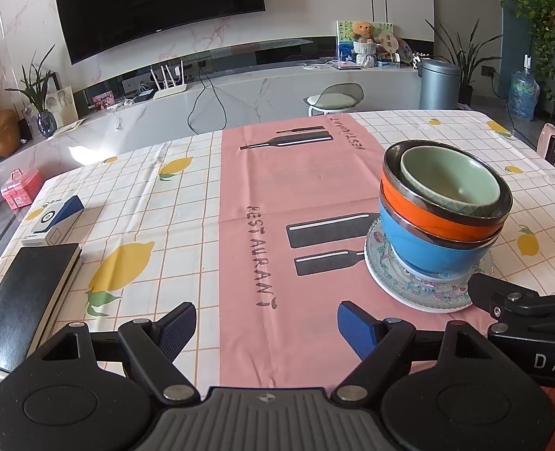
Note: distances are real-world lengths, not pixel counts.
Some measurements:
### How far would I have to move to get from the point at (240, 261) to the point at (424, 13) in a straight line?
207.6 cm.

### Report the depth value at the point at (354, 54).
154.9 cm.

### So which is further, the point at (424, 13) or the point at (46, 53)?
The point at (424, 13).

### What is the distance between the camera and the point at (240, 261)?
31.8 cm.

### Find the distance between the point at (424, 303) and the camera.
23.6 cm.

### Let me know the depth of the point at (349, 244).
32.1 cm.

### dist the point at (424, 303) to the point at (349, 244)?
11.2 cm.

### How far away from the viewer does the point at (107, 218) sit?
41.5 cm.

